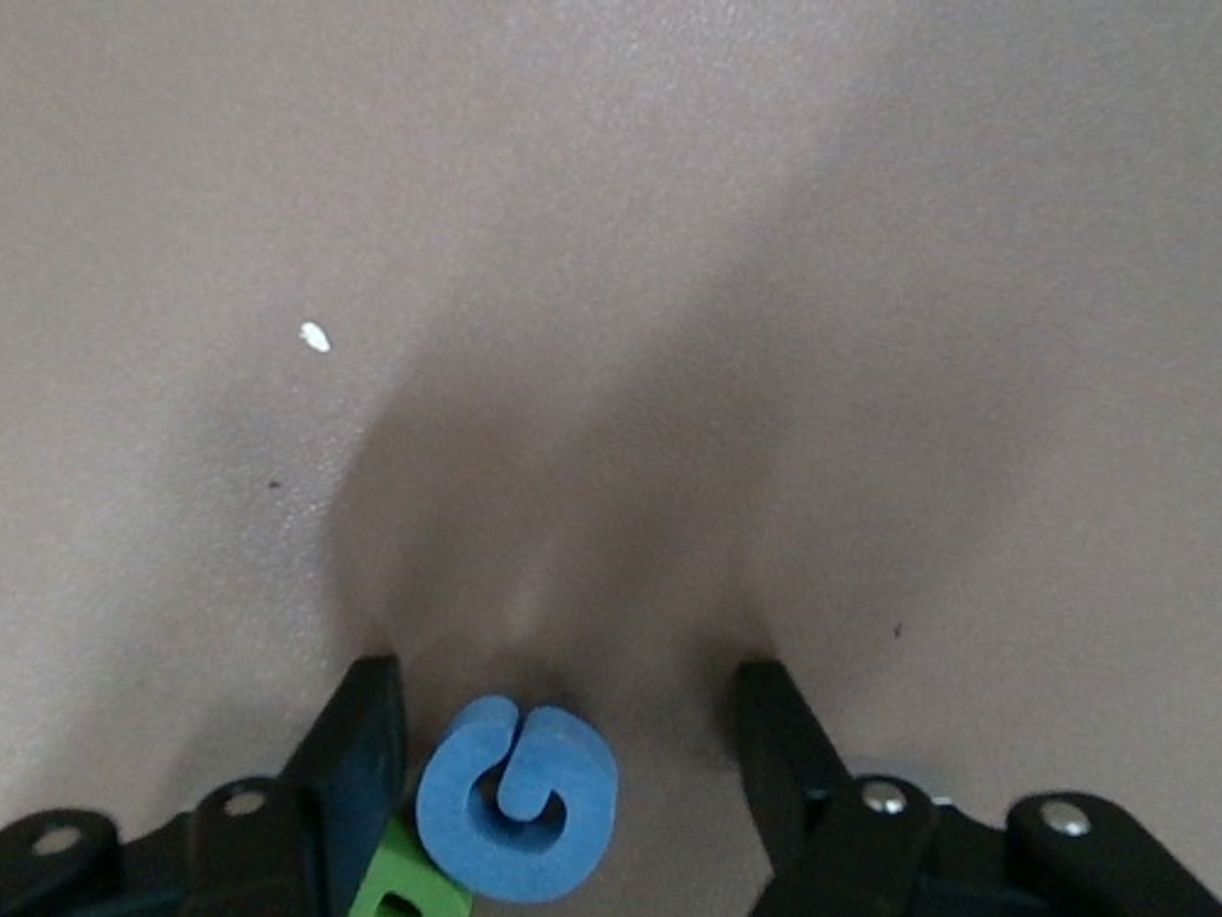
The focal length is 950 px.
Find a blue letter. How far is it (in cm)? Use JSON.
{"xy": [516, 798], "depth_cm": 14.5}
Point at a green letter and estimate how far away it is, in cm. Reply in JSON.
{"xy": [416, 896], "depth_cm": 15.3}
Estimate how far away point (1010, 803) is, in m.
0.153
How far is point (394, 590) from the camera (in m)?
0.152
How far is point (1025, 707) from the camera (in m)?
0.150
